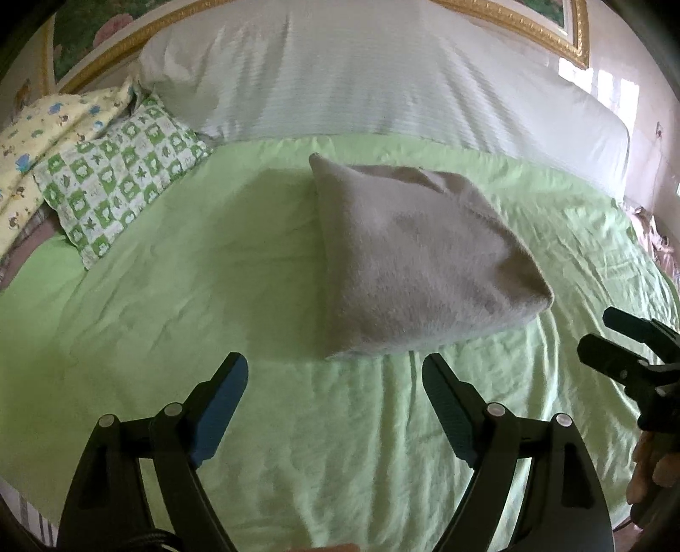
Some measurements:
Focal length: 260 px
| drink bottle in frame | no |
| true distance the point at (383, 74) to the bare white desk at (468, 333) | no bare white desk in this image |
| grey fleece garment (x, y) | (420, 263) |
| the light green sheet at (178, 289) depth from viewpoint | 27.0 cm |
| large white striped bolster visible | yes |
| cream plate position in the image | can't see any cream plate |
